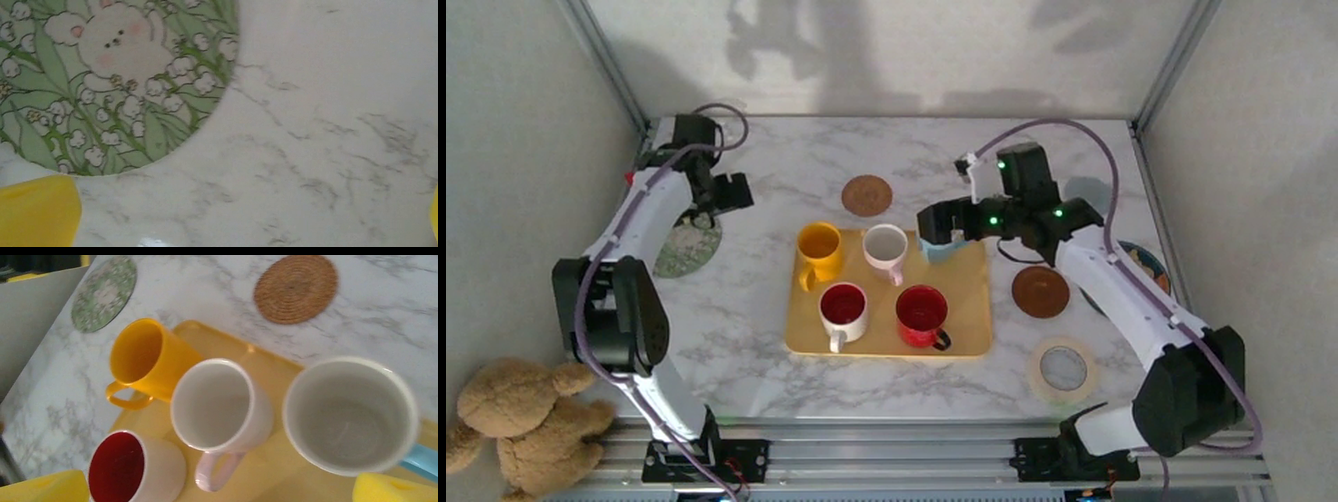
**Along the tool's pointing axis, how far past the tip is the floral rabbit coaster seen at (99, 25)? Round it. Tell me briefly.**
Something like 13 cm.

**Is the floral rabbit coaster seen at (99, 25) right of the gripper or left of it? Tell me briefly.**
The floral rabbit coaster seen at (99, 25)? left.

